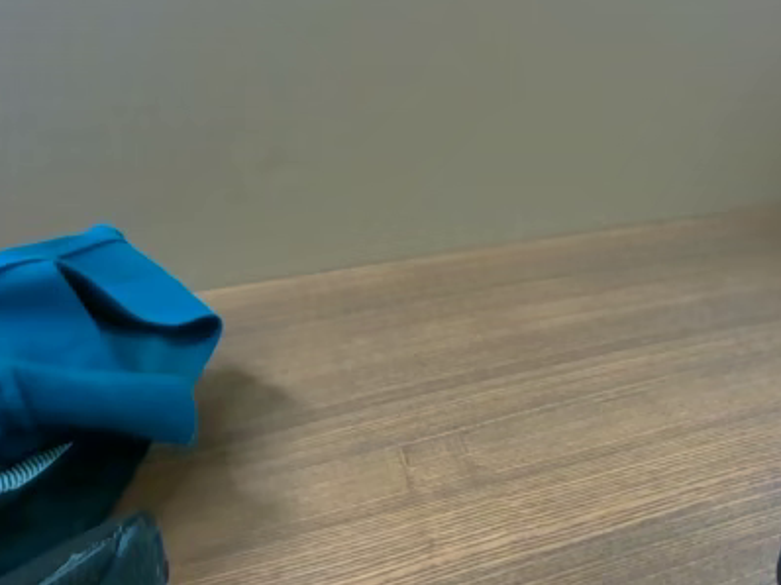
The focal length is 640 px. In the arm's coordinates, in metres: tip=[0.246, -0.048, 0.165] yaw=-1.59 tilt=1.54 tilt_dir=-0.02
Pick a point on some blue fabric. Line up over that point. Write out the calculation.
Blue fabric: at (30, 344)
Where the gripper would land: below the image
Offset right in the image ≈ -0.199 m
Offset up in the image ≈ 0.172 m
Image right, in the arm's axes = (cos(yaw), sin(yaw)) = (cos(-1.59), sin(-1.59)) = (-0.019, -1.000)
Image up, in the arm's axes = (-sin(yaw), cos(yaw)) = (1.000, -0.019)
Move = offset right · image right + offset up · image up = -0.199 · (-0.019, -1.000) + 0.172 · (1.000, -0.019) = (0.176, 0.196) m
New position = tip + move = (0.246, -0.048) + (0.176, 0.196) = (0.422, 0.148) m
Distance to move = √(0.176² + 0.196²) = 0.263 m
Already lined up (within 0.02 m)? 0.263 ≥ 0.02, so no
